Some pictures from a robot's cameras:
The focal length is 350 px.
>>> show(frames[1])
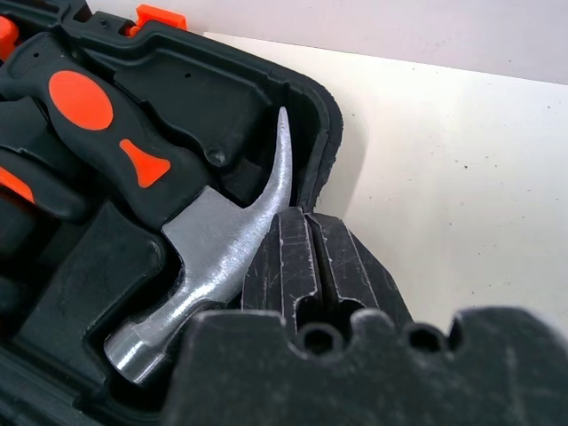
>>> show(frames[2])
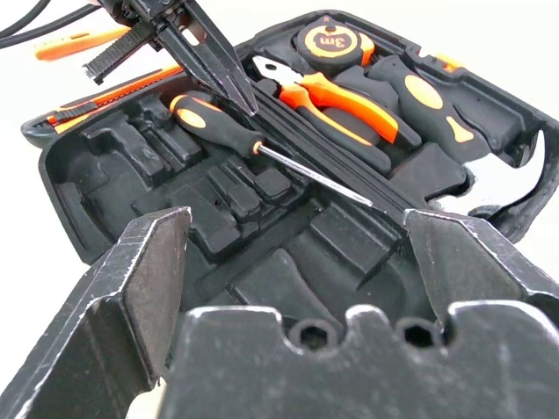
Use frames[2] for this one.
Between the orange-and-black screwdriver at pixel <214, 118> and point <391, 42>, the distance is 168 mm.
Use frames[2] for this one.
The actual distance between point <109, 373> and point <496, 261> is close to 75 mm.
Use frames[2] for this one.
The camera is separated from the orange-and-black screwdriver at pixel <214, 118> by 243 mm.
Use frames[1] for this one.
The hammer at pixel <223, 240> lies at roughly 123 mm from the camera.
